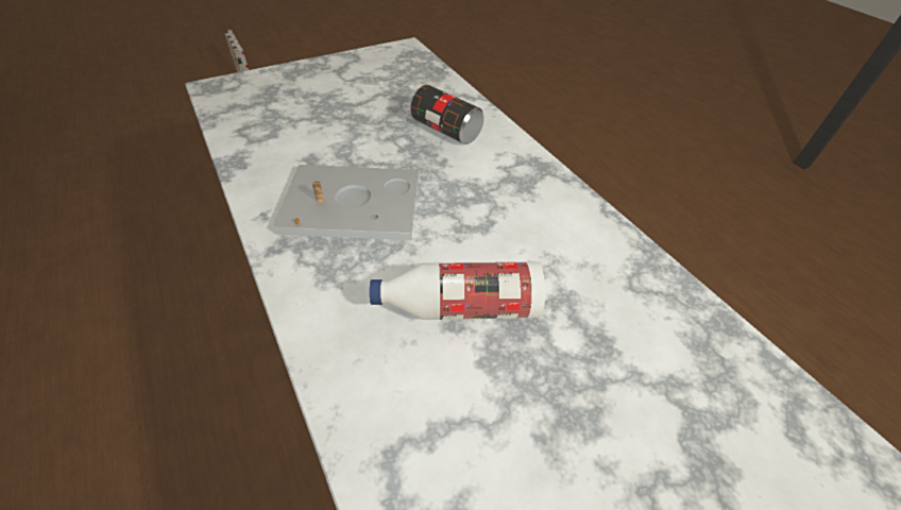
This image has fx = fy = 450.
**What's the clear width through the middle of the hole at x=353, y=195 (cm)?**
5.3

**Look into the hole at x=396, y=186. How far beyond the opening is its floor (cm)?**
0.4

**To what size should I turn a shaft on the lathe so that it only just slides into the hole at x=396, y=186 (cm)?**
4.0

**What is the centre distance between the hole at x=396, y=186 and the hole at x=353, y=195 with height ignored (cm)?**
6.7

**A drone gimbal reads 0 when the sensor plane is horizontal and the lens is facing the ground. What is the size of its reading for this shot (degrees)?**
42

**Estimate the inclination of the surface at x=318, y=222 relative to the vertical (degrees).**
90

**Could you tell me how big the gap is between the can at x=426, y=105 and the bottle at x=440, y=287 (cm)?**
29.7

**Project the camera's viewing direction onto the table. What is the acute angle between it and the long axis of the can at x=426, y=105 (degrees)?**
52

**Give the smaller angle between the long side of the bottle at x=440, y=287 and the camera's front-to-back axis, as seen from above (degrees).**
85

